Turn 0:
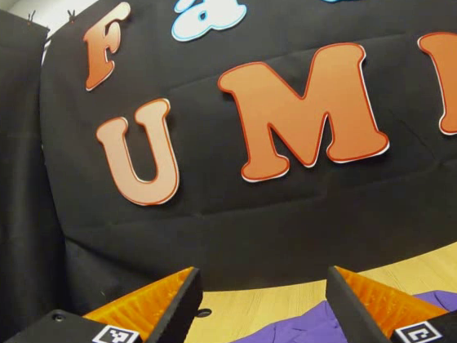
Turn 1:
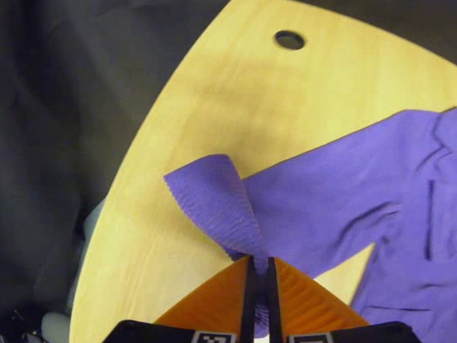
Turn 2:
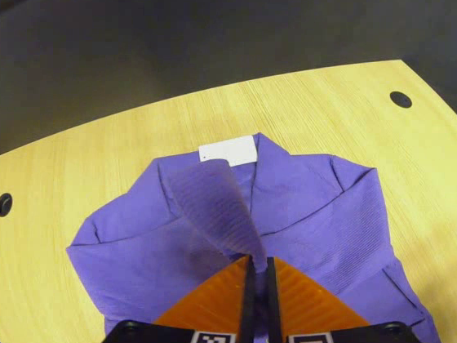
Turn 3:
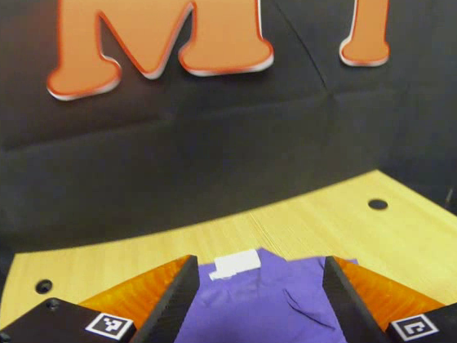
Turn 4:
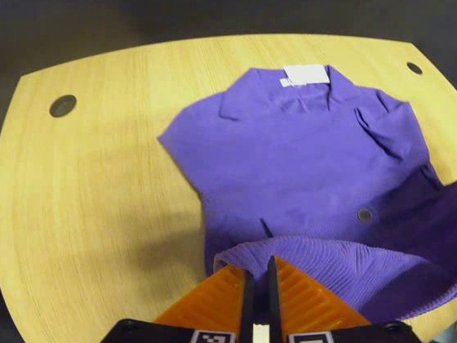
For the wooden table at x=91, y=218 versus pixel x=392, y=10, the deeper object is pixel x=392, y=10.
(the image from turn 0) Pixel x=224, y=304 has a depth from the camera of 74.4 centimetres.
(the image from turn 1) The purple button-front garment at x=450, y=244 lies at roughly 26.0 centimetres from the camera.
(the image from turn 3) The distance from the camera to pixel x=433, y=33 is 40.8 centimetres.
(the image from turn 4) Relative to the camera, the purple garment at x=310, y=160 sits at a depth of 37.4 centimetres.
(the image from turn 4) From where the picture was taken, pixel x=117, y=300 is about 27.7 centimetres away.
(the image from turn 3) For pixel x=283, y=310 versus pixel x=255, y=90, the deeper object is pixel x=255, y=90.
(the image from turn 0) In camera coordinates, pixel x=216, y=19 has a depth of 67.1 centimetres.
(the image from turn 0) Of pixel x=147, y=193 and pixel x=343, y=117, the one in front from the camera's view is pixel x=343, y=117.
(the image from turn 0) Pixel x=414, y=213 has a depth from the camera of 57.5 centimetres.
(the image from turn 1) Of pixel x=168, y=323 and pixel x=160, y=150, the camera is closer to pixel x=168, y=323.
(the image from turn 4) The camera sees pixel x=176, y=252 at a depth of 31.8 centimetres.
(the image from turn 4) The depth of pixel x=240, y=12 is 46.2 centimetres.
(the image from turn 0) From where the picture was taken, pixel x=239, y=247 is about 76.1 centimetres away.
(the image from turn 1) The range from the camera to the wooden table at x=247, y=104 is 35.2 centimetres.
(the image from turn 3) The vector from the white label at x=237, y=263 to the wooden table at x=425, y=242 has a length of 41.6 centimetres.
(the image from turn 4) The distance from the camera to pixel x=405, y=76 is 52.1 centimetres.
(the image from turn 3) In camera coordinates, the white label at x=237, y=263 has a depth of 49.8 centimetres.
